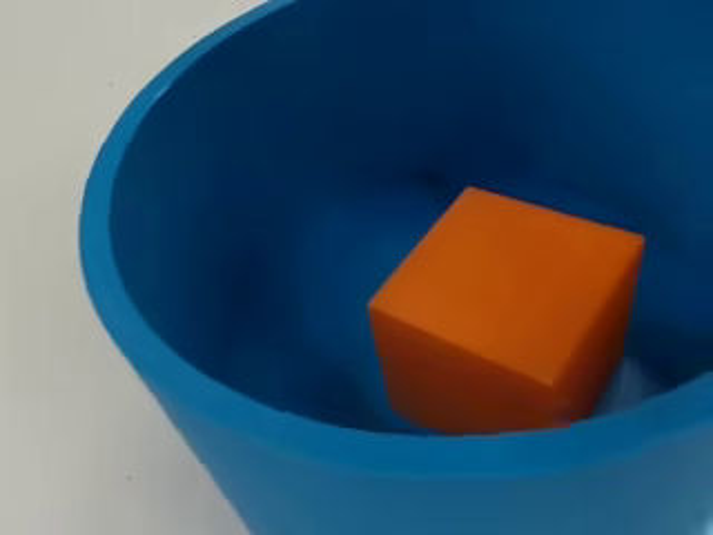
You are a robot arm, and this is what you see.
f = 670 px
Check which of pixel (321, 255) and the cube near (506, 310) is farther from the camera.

pixel (321, 255)

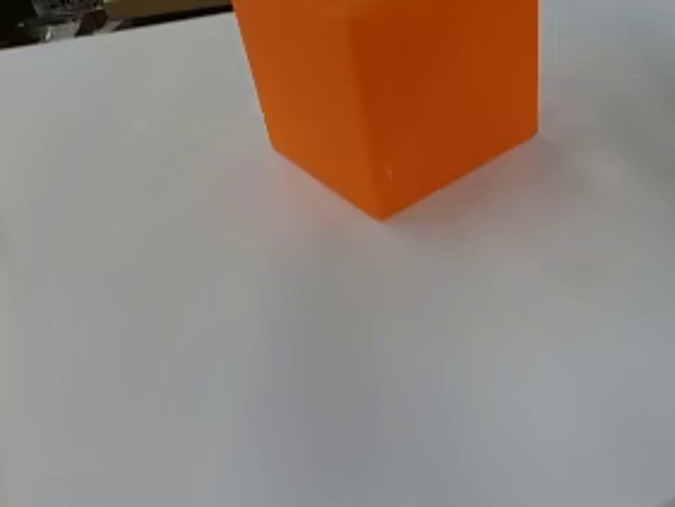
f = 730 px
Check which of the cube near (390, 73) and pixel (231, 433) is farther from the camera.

the cube near (390, 73)

